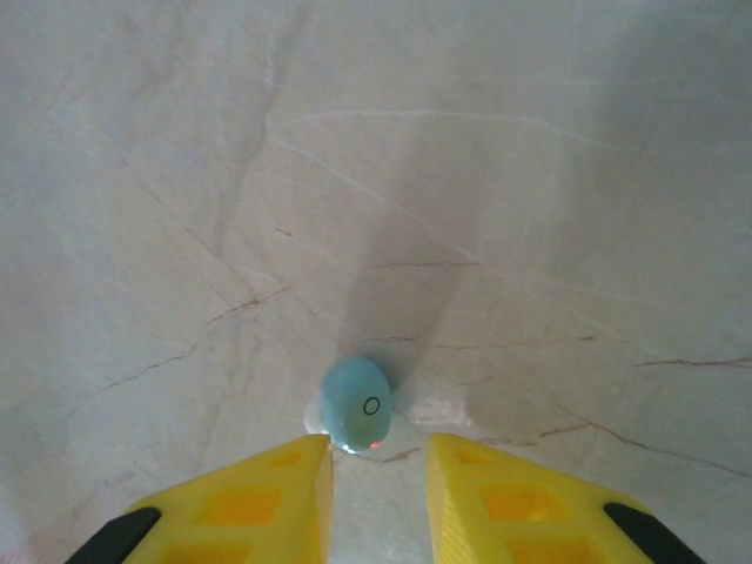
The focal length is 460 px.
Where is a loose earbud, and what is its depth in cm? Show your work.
Location: (355, 405)
Endpoints: (356, 357), (356, 451)
Apparent size = 451 - 357 = 94 px
Physical size: about 2.0 cm
Depth = focal length * physical size / apparent size = 460 * 2.0 / 94 = 9.8 cm
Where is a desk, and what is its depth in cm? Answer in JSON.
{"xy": [529, 176], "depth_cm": 7.8}
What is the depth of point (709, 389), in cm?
7.3
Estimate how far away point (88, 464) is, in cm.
22.2
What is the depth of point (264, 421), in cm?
13.7
